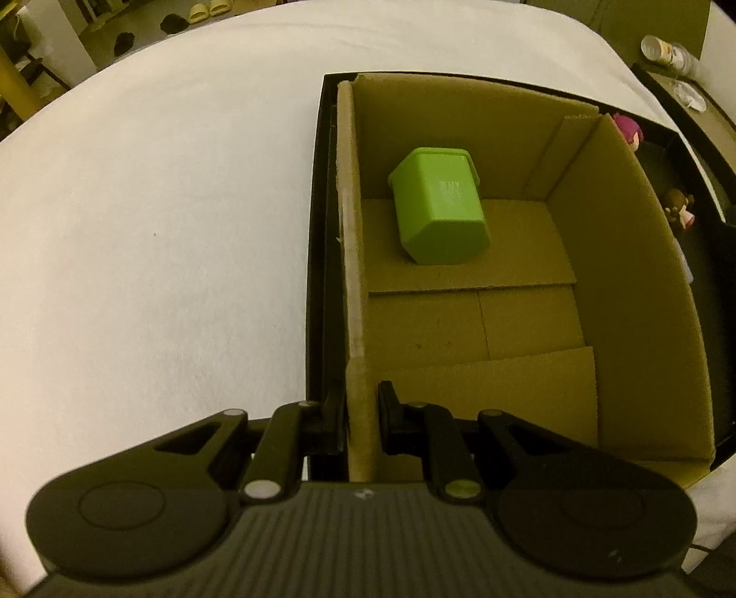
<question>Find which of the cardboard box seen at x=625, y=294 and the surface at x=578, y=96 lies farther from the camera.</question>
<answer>surface at x=578, y=96</answer>
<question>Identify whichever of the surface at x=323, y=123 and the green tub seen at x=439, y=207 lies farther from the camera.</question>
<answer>surface at x=323, y=123</answer>
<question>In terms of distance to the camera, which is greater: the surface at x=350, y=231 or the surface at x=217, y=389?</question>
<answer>surface at x=217, y=389</answer>
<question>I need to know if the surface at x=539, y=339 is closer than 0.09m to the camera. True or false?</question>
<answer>False</answer>
